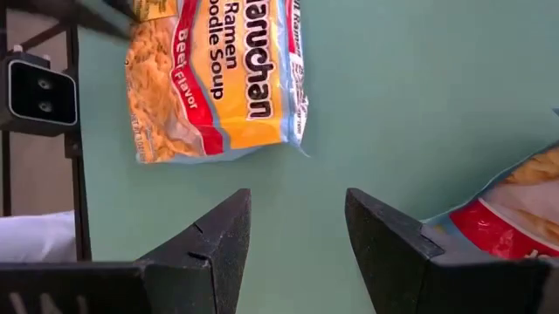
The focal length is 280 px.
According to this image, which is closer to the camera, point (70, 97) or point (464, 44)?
point (464, 44)

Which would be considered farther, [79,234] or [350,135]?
[79,234]

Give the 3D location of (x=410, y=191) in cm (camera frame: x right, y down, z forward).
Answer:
(7.2, 1.8, 15.4)

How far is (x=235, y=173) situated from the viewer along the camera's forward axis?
0.630 feet

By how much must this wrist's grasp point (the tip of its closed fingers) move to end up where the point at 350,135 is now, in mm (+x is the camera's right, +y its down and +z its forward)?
(32, -32, 59)

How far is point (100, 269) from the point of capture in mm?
34

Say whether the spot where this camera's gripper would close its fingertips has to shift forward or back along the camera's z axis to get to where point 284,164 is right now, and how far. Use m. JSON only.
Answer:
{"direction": "forward", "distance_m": 0.072}

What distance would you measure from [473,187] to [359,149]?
0.199 feet

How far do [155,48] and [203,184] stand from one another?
0.095 metres

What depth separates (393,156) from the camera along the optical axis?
0.522 feet

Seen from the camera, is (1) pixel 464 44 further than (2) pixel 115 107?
No

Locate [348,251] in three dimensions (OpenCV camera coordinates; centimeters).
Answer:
(4.0, 5.4, 16.2)

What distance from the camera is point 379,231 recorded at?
0.078 m

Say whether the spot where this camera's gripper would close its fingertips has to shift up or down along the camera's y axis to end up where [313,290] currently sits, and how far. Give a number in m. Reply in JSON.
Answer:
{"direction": "down", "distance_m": 0.060}

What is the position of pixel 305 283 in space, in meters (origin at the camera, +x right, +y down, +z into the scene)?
(0.016, 0.075, 0.168)

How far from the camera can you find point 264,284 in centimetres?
17.7

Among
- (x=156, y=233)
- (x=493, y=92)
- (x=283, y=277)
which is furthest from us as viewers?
(x=156, y=233)

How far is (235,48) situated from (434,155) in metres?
0.124

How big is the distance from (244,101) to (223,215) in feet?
0.294

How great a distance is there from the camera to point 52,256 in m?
0.235

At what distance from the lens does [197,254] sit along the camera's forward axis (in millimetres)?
60

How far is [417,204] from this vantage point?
0.152 metres

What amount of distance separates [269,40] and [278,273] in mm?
137

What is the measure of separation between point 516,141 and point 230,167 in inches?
6.37

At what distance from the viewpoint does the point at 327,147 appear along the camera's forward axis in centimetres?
17.2

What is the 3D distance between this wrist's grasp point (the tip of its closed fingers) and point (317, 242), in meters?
0.069

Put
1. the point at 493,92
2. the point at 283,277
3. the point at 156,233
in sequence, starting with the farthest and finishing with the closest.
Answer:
1. the point at 156,233
2. the point at 283,277
3. the point at 493,92
